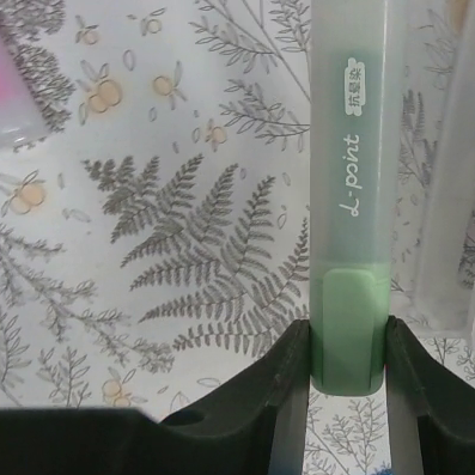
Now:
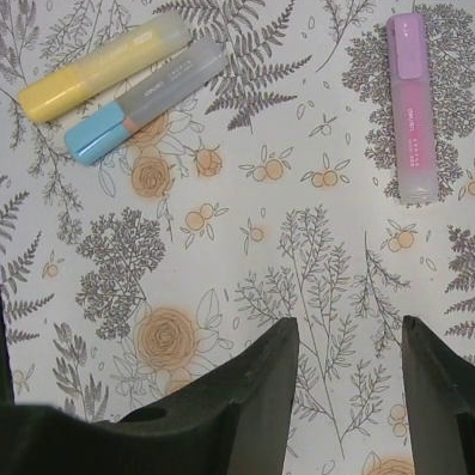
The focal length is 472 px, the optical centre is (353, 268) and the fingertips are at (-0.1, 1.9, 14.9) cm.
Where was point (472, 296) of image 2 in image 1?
[145, 237]
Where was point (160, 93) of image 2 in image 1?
out of view
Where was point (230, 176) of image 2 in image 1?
out of view
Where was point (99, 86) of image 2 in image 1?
out of view
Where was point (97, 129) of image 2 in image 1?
out of view
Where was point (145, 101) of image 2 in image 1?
out of view
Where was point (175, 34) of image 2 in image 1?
out of view
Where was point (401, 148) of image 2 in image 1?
out of view
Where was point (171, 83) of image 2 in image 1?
out of view
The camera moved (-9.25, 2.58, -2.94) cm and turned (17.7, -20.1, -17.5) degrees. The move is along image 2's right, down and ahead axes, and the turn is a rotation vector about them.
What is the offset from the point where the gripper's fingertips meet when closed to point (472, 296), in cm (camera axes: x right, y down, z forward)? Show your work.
Match in image 1: (145, 237)
Lens distortion: small
Corrected for the turn = (145, 237) rotated by (-17.7, 20.1, 17.5) degrees = (316, 347)
Disparity in x = 316 - 472 = -156 px
Pixels from centre = 316 - 353 = -37 px
Depth = (focal length * move right - pixels from centre * move ahead) / disparity = (472 * (-9.25) - (-37) * (-2.94)) / (-156) = (-4366 - 108.78) / (-156) = -4474.78 / (-156) = 28.7 cm
Right of the camera = (x - centre x) * depth / focal length = (472 - 353) * 28.7 / 472 = 7.2 cm
Down from the camera = (y - centre y) * depth / focal length = (296 - 268) * 28.7 / 472 = 1.7 cm
From the fingertips = (right, down, depth) - fingertips = (7.2, 1.7, 28.7) - (-0.1, 1.9, 14.9) = (7.3, -0.2, 13.8) cm
If I closed now, would that point be between the fingertips? no
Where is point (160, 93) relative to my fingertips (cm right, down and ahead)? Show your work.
Match in image 1: out of view, so can't triangulate
Depth by eye ≈ 29.6 cm
Right of the camera ≈ -12.2 cm
Down from the camera ≈ -11.1 cm
From the fingertips = (right, down, depth) - fingertips = (-12.2, -11.1, 29.6) - (-0.1, 1.9, 14.9) = (-12.1, -13.0, 14.7) cm
If I closed now, would that point be between the fingertips? no
